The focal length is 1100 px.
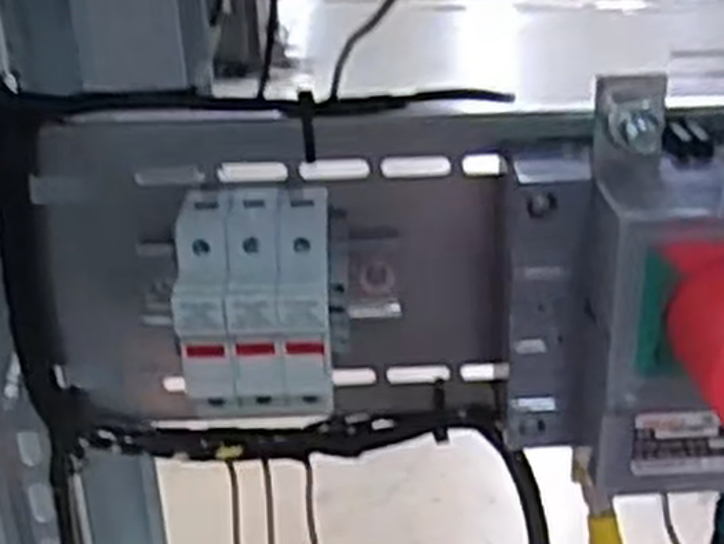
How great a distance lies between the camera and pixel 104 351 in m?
0.46

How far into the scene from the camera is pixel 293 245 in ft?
1.29

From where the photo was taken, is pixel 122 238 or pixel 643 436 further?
pixel 122 238

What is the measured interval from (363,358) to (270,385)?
66mm

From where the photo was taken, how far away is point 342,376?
461 millimetres

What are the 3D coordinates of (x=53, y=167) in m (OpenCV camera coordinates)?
(-0.118, -0.039, 0.434)

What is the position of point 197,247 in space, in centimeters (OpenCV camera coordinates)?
(-5.7, -0.8, 39.1)

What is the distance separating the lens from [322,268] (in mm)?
389

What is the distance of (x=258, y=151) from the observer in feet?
1.39

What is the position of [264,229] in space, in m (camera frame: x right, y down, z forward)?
(-0.034, -0.014, 0.397)

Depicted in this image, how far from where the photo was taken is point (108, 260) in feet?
1.46

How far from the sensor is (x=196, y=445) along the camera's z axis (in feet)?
1.54

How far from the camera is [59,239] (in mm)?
446

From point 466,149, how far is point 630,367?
0.368 feet

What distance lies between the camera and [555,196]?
386 millimetres

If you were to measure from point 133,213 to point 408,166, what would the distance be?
4.30 inches

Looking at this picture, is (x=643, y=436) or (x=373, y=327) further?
(x=373, y=327)

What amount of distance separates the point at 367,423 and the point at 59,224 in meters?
0.15

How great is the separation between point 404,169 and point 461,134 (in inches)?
1.01

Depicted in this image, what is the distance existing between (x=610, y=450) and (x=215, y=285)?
0.492ft
